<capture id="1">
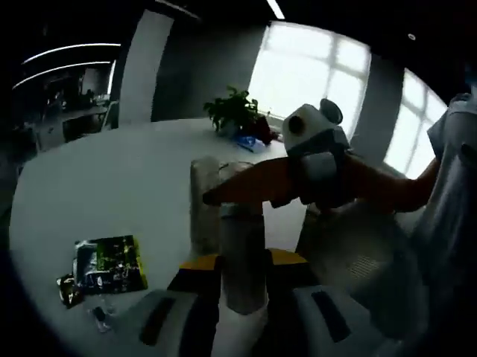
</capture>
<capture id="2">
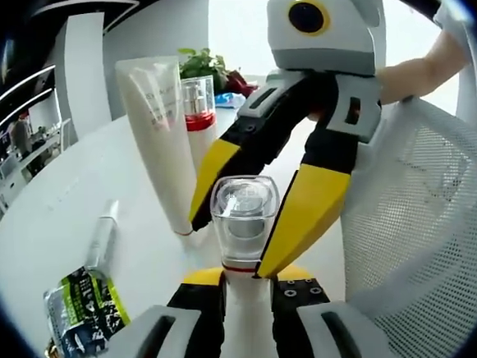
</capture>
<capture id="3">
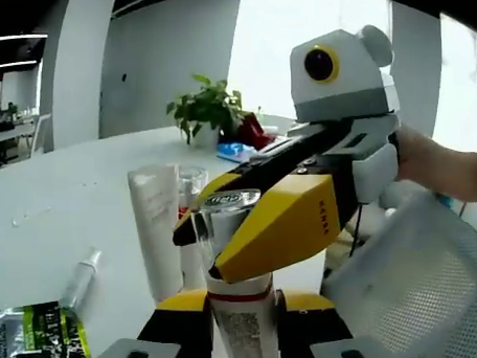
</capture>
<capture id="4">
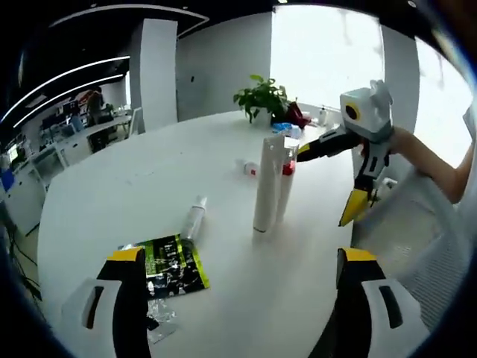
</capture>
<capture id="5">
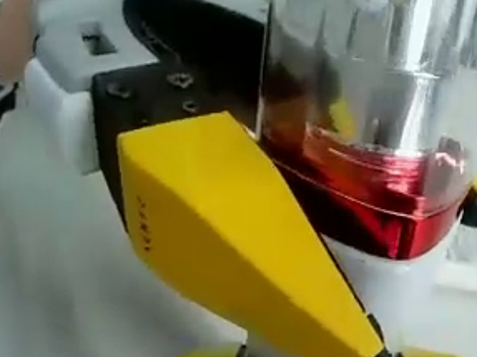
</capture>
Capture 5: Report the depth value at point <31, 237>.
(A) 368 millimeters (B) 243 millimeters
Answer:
(B)
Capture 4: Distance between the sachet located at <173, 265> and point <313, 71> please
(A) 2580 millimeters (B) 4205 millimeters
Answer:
(A)
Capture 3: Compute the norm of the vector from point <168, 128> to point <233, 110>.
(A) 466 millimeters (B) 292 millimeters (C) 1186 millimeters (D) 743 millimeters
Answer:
(D)
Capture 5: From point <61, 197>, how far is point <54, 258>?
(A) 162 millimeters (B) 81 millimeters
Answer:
(B)
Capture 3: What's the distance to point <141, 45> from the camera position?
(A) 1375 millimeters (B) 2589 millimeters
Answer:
(B)
